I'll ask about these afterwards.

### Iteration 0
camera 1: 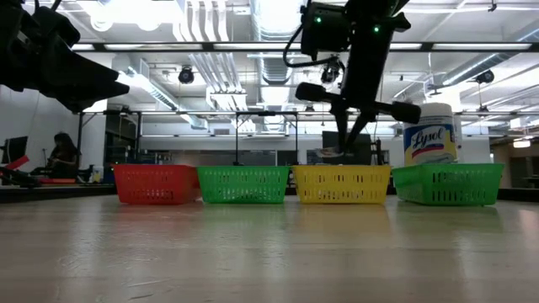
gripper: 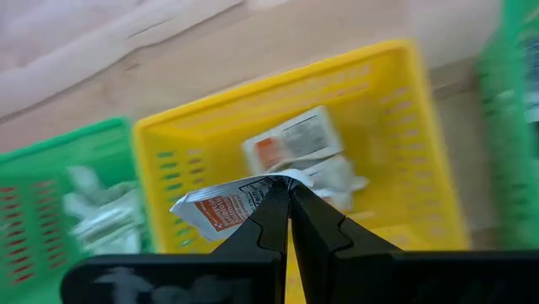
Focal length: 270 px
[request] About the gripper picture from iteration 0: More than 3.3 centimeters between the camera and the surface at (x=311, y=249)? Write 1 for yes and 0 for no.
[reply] 1
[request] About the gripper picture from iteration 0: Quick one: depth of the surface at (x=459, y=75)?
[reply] 16.3 centimeters

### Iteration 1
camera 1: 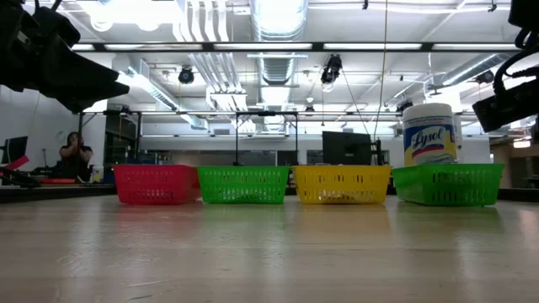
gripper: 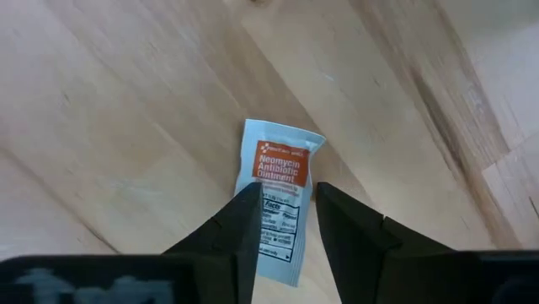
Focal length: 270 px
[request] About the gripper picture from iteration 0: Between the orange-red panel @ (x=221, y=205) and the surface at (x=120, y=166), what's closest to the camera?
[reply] the orange-red panel @ (x=221, y=205)
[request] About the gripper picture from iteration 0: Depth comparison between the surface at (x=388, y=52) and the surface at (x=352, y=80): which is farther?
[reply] the surface at (x=352, y=80)
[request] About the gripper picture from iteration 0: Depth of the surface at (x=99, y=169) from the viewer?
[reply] 23.2 centimeters
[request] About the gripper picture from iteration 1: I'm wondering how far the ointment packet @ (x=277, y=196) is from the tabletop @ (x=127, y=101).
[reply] 5.9 centimeters
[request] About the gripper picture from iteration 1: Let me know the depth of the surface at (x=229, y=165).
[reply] 9.7 centimeters
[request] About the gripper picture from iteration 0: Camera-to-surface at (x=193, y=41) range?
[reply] 20.9 centimeters
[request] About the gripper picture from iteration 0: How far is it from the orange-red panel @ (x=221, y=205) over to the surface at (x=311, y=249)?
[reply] 5.8 centimeters
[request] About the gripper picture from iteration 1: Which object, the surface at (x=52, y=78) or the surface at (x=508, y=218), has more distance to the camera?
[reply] the surface at (x=508, y=218)
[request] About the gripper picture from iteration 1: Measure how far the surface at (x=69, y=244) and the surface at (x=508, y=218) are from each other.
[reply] 18.3 centimeters
